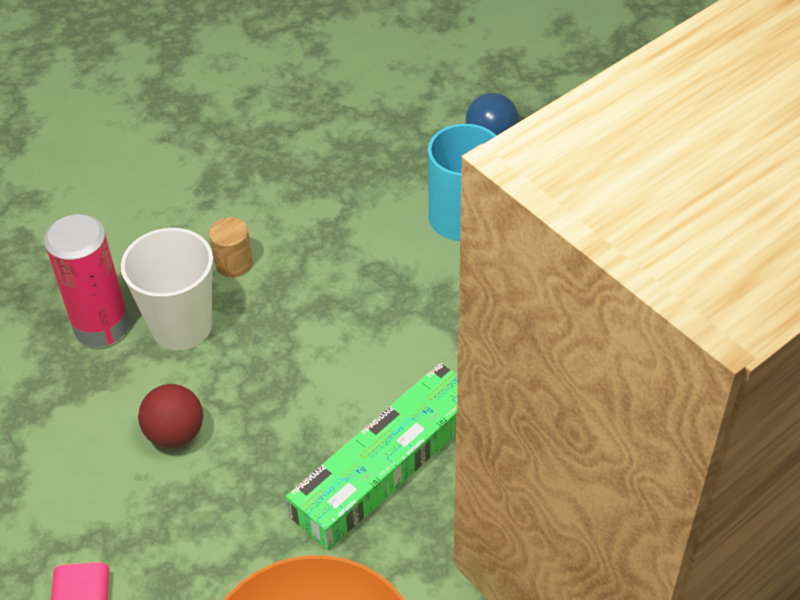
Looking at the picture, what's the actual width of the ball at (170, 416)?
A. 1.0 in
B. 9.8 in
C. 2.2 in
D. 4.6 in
C
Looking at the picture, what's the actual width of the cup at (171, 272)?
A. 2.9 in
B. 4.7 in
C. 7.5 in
A
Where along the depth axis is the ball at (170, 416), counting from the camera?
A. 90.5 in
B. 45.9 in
B
